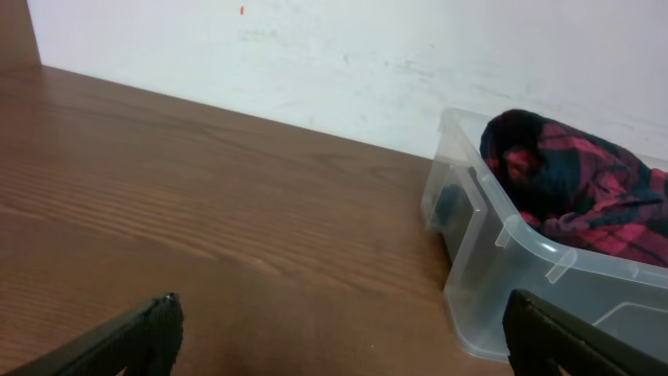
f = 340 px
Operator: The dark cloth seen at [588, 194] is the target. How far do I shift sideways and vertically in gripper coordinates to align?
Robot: 0.176 m right and 0.035 m down
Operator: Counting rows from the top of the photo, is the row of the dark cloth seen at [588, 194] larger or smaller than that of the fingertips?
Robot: smaller
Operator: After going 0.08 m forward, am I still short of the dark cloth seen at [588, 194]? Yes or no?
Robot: yes
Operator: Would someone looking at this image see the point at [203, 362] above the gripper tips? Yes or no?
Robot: no
